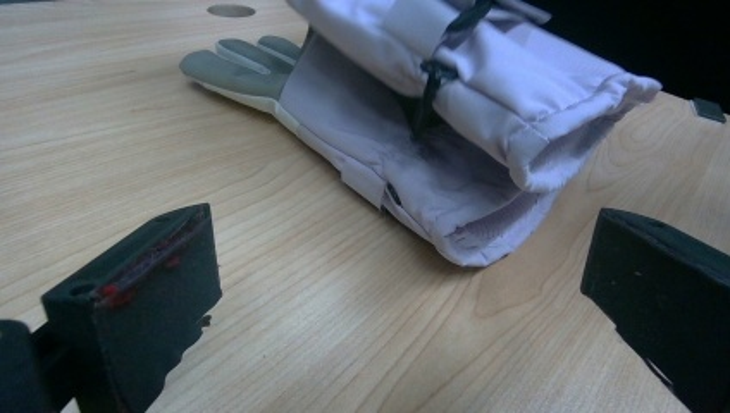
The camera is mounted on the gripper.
Question: Given 0.03m, is point <686, 382> nearer the camera than that? True or false?
Answer: false

Question: Guess how far point <560, 327> is from the lens. Answer in meters.
Answer: Depth: 0.149m.

Question: Depth to point <481, 47>, please. Answer in meters.
Answer: Looks like 0.150m.

Question: closer one? point <503, 332> / point <419, 240>
Answer: Point <503, 332> is nearer the lens.

Question: Between point <272, 236> and point <148, 336>, what's closest to the camera?
Answer: Point <148, 336> is nearer the lens.

